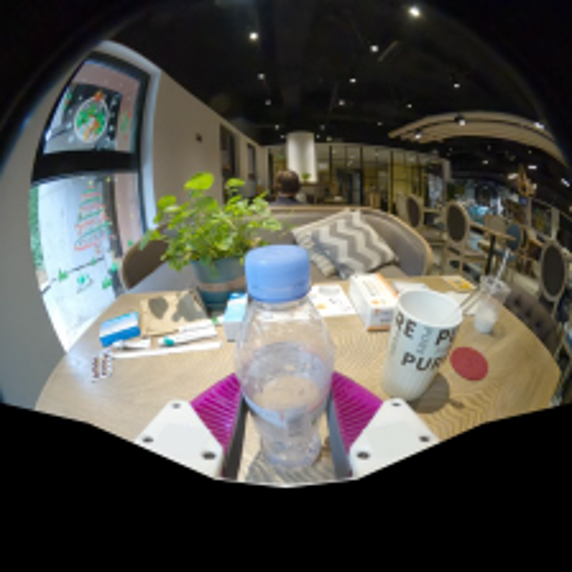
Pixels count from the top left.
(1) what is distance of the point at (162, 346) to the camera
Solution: 36.1 centimeters
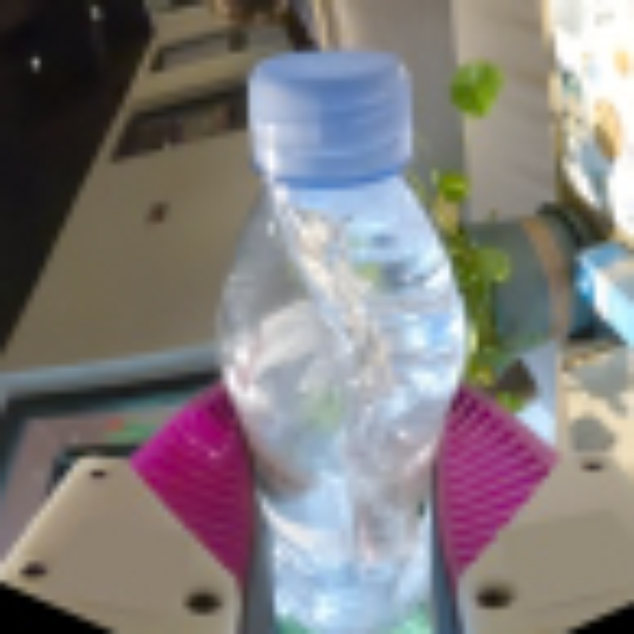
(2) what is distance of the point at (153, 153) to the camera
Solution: 362.3 centimeters
